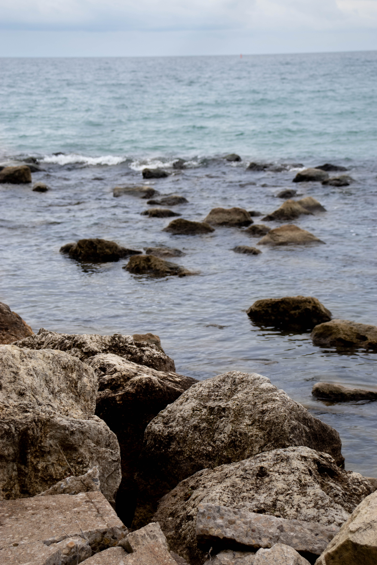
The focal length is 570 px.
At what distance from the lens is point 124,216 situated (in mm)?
17906

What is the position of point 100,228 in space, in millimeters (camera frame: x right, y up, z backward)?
(-2530, 1541, -16344)

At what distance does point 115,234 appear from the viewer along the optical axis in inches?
620

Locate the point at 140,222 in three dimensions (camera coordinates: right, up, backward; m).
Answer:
(-1.45, 1.81, -17.11)

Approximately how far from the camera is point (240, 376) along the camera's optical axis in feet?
16.2

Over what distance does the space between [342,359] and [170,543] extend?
5008 millimetres

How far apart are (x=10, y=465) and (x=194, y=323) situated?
6120 millimetres

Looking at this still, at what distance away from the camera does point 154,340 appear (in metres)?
8.20

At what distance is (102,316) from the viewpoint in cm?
979

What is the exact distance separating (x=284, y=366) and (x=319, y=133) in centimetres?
3163

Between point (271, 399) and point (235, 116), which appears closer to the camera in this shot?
point (271, 399)

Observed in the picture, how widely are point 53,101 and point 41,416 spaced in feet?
191

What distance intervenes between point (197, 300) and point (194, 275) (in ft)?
5.15

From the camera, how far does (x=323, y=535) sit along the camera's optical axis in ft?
11.0

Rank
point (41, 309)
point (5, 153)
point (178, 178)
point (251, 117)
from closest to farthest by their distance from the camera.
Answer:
point (41, 309) < point (178, 178) < point (5, 153) < point (251, 117)

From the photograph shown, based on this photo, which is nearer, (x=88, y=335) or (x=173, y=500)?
(x=173, y=500)

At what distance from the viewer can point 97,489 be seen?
3605mm

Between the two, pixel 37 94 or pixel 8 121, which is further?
pixel 37 94

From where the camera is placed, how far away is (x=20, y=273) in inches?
481

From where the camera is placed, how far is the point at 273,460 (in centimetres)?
396

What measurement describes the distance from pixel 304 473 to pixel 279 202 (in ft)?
55.4

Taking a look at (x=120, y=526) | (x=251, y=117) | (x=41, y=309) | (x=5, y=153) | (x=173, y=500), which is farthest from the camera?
(x=251, y=117)

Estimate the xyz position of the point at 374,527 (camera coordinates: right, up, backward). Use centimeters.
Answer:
(91, -120, -278)
